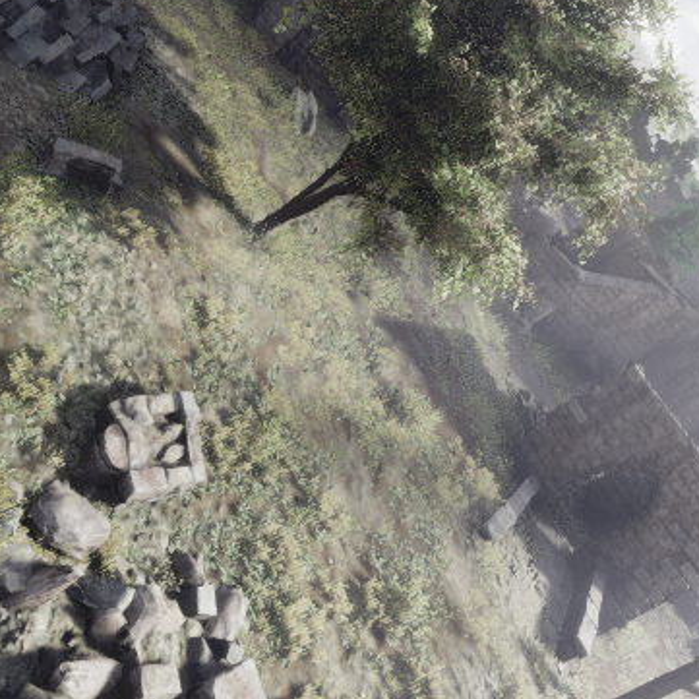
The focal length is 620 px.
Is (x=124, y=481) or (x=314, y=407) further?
(x=314, y=407)

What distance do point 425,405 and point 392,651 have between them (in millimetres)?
5907

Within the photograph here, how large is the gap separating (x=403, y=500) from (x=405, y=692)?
3691 mm

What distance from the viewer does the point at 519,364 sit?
29225 millimetres

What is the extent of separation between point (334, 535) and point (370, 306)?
24.4ft

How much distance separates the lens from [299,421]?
1303cm

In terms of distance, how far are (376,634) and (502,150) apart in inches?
339

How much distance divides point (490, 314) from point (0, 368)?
2275 centimetres

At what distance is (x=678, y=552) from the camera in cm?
1913

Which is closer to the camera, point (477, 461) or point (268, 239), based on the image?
point (268, 239)

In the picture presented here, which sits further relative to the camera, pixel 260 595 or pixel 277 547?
pixel 277 547

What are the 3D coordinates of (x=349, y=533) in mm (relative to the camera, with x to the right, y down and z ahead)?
(32, 3381, 12549)

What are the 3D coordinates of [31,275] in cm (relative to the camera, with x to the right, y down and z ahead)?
(-460, -113, 910)

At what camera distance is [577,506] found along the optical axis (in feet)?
82.4

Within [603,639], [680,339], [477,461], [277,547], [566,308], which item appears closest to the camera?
[277,547]

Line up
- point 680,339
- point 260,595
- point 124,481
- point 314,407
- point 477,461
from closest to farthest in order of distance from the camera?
point 124,481, point 260,595, point 314,407, point 477,461, point 680,339

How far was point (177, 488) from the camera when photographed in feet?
30.0

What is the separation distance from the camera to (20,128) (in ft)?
33.7

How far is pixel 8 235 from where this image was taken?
9.18m

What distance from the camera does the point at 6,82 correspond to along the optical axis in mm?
10500

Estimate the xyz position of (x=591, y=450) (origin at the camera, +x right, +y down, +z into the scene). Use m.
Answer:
(7.67, 3.02, 20.06)

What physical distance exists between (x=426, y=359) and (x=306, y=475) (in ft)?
23.2

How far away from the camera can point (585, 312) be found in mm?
34272
